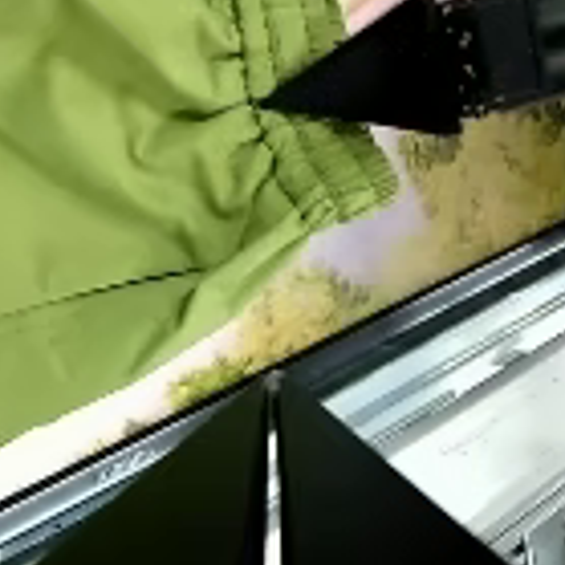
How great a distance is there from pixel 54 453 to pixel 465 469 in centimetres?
24.1

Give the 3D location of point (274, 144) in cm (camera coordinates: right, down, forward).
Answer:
(-0.4, -6.1, 43.3)

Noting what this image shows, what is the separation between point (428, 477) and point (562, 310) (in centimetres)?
14.0

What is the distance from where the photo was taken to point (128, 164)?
0.390 m

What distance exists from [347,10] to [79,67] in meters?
0.154

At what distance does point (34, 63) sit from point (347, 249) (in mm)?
184

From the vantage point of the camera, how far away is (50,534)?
38.9cm

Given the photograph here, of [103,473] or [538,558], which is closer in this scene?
[103,473]

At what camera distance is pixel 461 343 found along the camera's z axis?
532mm

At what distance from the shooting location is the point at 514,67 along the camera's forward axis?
1.218 ft

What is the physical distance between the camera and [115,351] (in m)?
0.394

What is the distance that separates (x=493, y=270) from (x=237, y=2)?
220 mm

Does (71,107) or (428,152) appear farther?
(428,152)

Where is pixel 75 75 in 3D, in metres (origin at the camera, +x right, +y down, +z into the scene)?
(-0.080, -0.080, 0.372)

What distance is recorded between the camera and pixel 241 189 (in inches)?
16.68

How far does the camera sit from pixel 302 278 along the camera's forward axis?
0.464 m

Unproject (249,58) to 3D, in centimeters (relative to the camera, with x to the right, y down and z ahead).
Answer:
(-1.4, -9.7, 42.0)

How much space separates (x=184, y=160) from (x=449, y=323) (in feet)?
0.624

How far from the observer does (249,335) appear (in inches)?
17.58

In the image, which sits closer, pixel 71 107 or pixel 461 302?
pixel 71 107

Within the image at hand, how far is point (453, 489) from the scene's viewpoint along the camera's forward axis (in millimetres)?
530
